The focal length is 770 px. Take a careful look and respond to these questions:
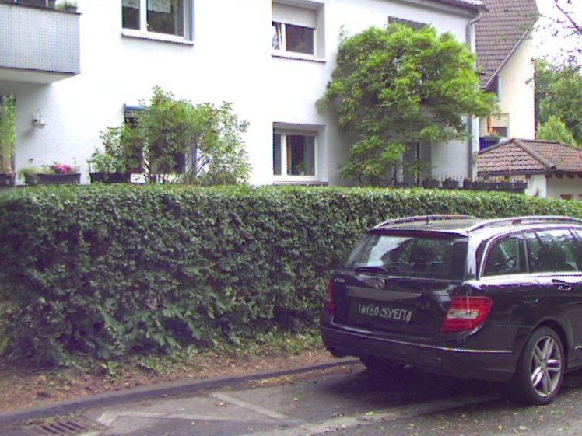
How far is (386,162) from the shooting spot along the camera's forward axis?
17914 mm

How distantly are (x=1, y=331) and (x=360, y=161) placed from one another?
12.9 meters

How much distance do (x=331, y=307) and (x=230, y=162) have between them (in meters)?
7.82

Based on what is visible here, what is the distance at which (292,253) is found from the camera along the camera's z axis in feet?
27.6

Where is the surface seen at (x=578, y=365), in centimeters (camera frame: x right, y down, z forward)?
(273, 136, 783)

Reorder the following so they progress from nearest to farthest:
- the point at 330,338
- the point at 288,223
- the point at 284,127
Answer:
the point at 330,338, the point at 288,223, the point at 284,127

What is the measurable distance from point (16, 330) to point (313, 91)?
13502 millimetres

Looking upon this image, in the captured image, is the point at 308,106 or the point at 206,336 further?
the point at 308,106

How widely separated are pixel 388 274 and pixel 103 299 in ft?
8.03

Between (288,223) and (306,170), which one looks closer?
(288,223)

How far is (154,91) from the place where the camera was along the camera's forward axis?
12750 mm

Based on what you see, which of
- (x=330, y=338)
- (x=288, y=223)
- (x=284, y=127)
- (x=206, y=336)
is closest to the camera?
(x=330, y=338)

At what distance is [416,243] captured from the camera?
6594mm

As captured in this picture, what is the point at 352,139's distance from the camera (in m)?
19.7

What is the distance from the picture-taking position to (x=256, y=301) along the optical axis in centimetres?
803

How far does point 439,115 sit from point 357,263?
13.5m

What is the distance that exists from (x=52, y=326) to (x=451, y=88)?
1295cm

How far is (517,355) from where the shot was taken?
20.6ft

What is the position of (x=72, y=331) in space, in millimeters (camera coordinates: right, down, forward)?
(-1885, 946, 6461)

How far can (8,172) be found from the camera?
37.4 ft

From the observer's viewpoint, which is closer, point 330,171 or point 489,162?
point 330,171

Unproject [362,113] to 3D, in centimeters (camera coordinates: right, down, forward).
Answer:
(165, -239, 1859)

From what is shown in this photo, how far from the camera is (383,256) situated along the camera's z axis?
643cm
